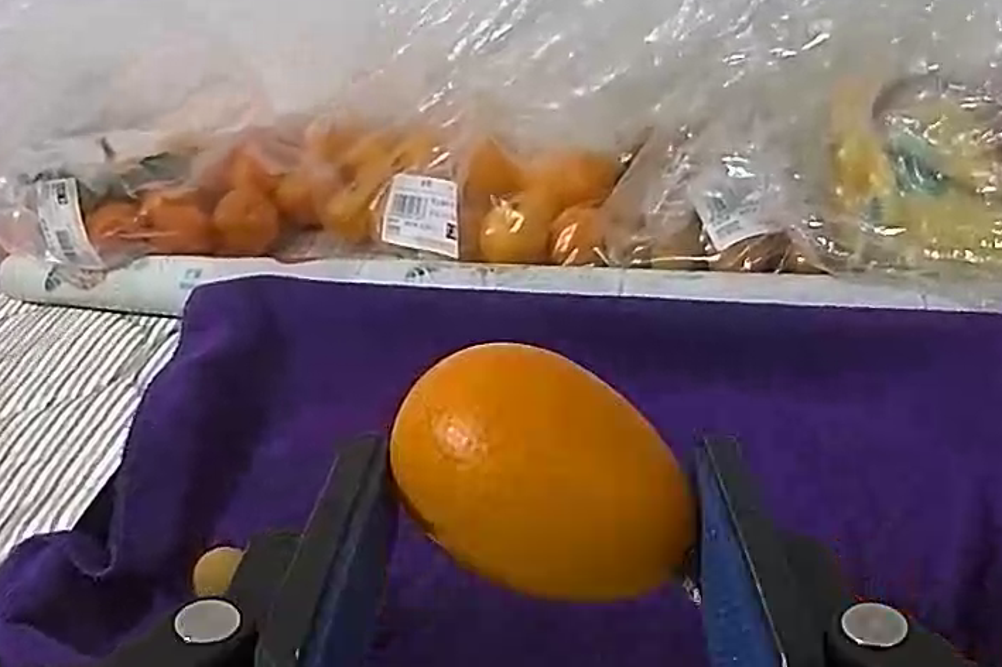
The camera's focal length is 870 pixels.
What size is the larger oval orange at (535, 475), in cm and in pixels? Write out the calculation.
Actual size ~ 4.3 cm
Edges: (406, 396), (684, 566)
Size in the image = sqrt((684 - 406)**2 + (566 - 396)**2) = 326 px
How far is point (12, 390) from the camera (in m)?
0.414
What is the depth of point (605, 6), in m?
0.412
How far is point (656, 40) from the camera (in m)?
0.407
